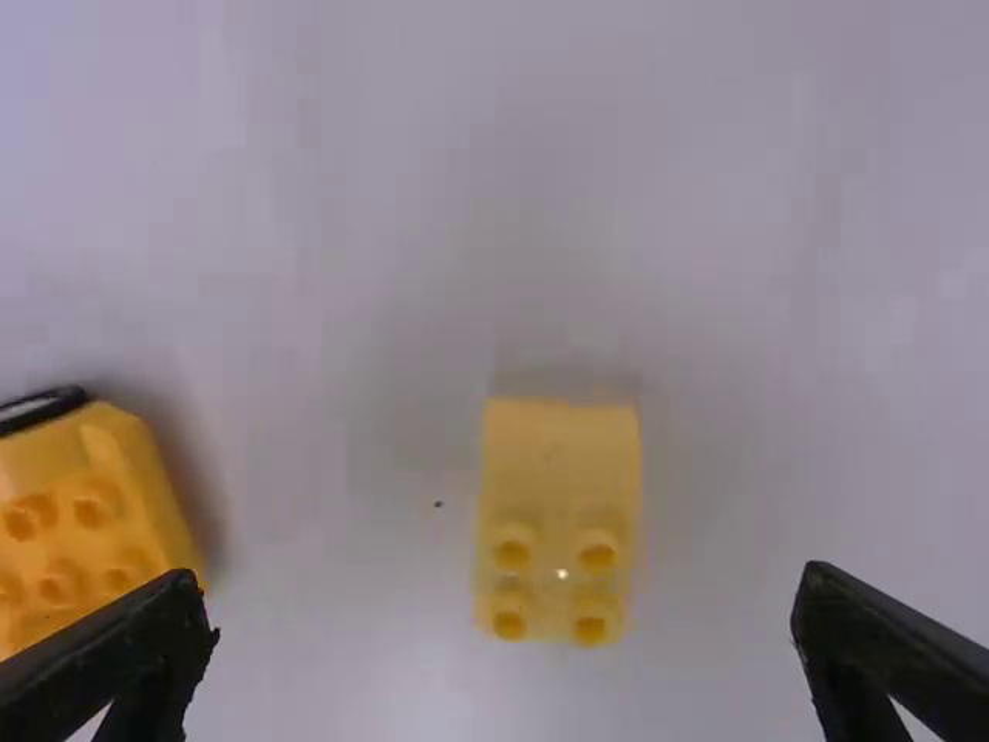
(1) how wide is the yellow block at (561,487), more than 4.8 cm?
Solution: No.
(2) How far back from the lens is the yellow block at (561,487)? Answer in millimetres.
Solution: Roughly 120 mm from the viewpoint.
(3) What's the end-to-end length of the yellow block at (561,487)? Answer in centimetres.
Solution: 4.8 cm or so.
